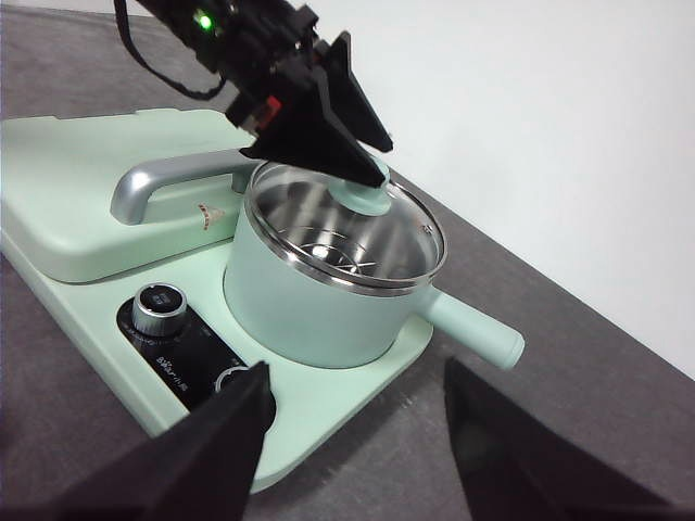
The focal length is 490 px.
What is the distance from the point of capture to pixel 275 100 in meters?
0.29

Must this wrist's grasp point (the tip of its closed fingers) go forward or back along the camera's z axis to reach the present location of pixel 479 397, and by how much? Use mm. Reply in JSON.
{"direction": "back", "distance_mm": 25}

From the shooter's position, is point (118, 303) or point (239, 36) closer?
point (239, 36)

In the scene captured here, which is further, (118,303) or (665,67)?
(665,67)

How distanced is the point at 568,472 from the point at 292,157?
0.28 metres

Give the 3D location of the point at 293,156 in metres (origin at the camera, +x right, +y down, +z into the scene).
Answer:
(-0.041, -0.067, 0.319)

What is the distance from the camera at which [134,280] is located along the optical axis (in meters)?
0.36

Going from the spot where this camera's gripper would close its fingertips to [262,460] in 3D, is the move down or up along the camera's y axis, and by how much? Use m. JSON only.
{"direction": "down", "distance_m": 0.091}

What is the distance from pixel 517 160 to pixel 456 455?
659 mm

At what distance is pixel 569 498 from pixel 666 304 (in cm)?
69.0

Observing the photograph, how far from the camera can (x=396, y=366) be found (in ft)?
1.29

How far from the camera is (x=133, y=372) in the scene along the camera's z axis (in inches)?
12.00

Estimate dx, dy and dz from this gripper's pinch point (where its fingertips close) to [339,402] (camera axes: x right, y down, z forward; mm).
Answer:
(-13, 71, 222)

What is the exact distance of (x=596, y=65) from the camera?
2.026 feet

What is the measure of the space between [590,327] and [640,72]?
1.067ft

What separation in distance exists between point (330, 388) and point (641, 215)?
500 millimetres

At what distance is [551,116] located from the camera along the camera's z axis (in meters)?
0.66

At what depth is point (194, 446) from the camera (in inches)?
3.20

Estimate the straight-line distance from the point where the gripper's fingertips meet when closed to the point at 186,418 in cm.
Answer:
4.5

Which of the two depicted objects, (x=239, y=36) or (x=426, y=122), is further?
(x=426, y=122)

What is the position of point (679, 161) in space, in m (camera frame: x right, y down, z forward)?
(0.390, -0.118, 0.593)

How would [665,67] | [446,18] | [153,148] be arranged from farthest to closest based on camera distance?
[446,18]
[665,67]
[153,148]

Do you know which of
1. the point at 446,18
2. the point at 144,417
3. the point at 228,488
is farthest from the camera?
the point at 446,18

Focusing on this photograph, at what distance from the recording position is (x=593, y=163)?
0.65 meters

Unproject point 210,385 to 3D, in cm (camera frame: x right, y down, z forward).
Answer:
(-9.4, 8.2, 31.5)

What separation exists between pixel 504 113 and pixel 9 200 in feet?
1.97

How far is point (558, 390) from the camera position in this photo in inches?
21.01
